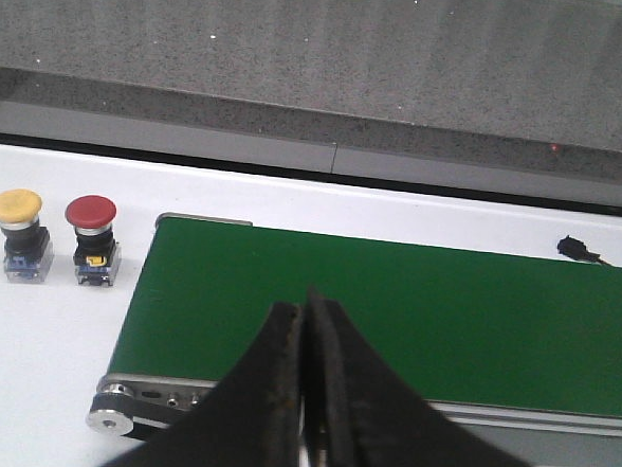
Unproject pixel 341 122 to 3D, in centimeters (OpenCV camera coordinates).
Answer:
(3.3, -12.1, 56.2)

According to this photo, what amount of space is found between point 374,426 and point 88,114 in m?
0.57

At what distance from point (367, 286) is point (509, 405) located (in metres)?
0.13

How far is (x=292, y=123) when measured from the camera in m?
0.56

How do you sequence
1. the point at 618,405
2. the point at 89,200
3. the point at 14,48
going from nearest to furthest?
1. the point at 618,405
2. the point at 89,200
3. the point at 14,48

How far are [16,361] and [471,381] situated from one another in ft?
1.08

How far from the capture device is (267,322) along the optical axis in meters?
0.11

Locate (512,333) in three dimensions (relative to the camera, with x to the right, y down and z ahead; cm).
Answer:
(15.1, 7.4, 39.7)

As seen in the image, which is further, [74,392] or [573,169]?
[573,169]

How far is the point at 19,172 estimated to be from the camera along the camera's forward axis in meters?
0.55

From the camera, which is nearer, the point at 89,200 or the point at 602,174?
the point at 89,200

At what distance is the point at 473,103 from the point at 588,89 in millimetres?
201

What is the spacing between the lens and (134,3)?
694 mm

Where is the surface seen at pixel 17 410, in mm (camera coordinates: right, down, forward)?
(-203, 122, 363)

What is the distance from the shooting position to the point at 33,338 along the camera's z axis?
40.6 centimetres

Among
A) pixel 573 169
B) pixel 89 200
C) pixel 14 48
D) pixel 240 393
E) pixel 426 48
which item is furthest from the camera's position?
pixel 426 48

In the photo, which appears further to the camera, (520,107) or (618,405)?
(520,107)

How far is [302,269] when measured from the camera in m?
0.41

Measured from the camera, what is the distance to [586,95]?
2.228ft

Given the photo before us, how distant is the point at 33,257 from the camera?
1.413ft

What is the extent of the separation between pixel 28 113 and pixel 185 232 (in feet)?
0.92

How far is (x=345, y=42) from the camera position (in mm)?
701

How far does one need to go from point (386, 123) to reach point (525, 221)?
0.20m
